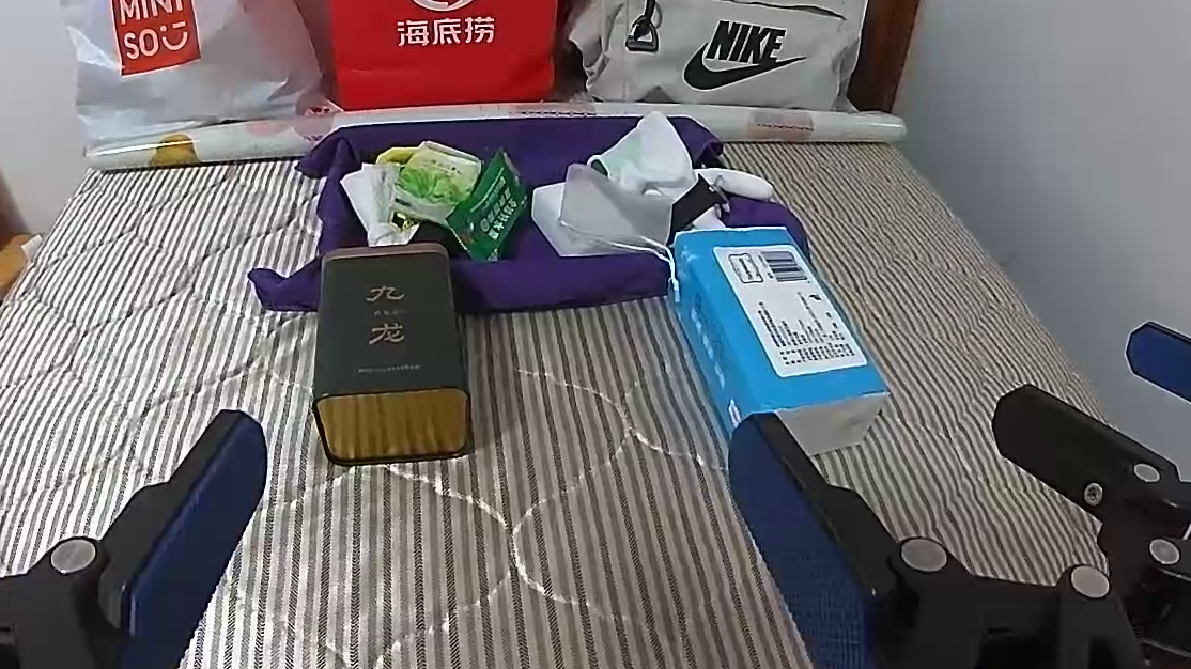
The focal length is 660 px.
- In a nearest-first ordering of the blue tissue pack and the grey Nike pouch by distance from the camera, would placing the grey Nike pouch first be wrong or correct?
a) correct
b) wrong
- b
- If they were exactly equal in size, which would fill less of the frame: the face mask or the blue tissue pack?
a) the face mask
b) the blue tissue pack
- a
